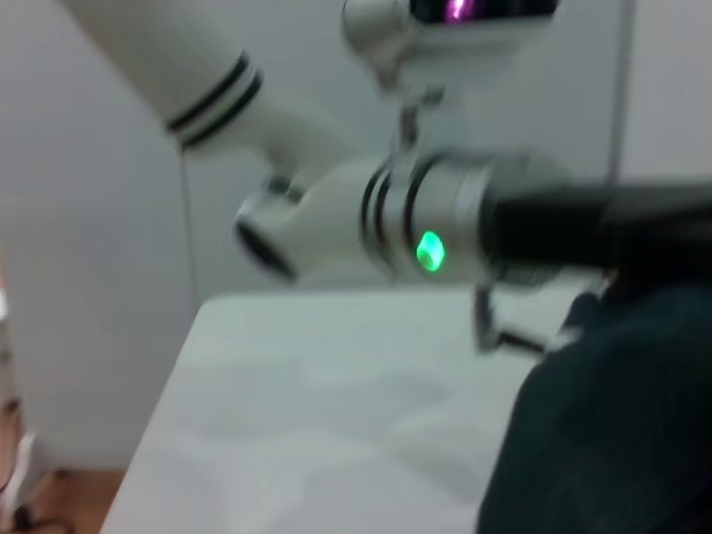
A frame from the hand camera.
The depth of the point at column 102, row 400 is 156.1 centimetres.
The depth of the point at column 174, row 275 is 146.5 centimetres.
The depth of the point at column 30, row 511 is 153.5 centimetres.
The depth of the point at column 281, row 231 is 41.4 centimetres.
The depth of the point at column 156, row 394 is 154.8 centimetres.
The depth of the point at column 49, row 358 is 154.2 centimetres.
